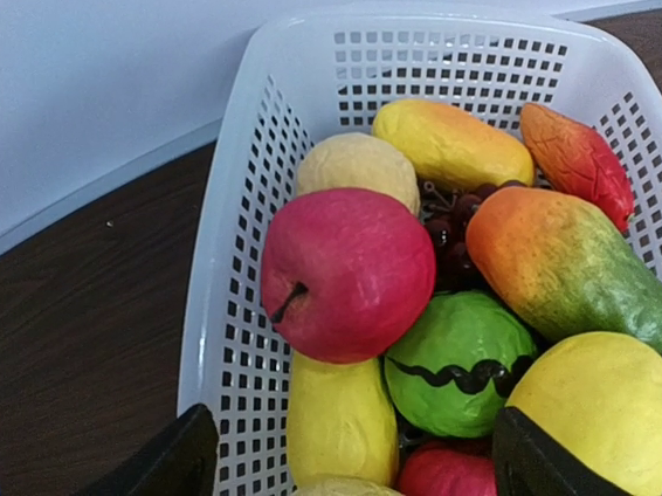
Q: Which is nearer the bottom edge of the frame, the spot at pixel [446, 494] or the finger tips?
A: The spot at pixel [446, 494].
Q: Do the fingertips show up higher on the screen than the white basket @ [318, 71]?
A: No.
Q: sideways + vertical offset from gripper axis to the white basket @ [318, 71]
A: Left: 2.5 cm; up: 7.9 cm.
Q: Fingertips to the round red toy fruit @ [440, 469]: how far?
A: 9.3 cm.
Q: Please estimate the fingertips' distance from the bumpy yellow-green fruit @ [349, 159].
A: 14.7 cm.
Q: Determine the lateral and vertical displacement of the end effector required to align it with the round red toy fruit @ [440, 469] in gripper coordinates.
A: Right: 4.0 cm; down: 7.8 cm.
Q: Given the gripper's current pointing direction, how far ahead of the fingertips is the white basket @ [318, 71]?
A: 21.2 cm.
